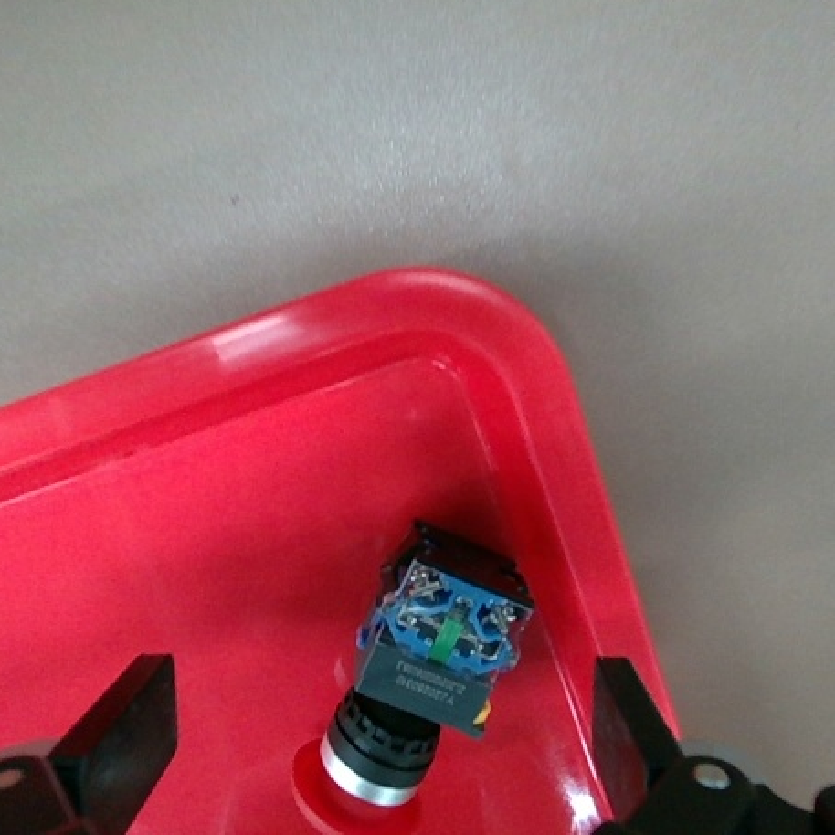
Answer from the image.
How far are the gripper fingertips from the red tray at [200, 501]?
A. 157 millimeters
B. 72 millimeters
C. 33 millimeters
Answer: B. 72 millimeters
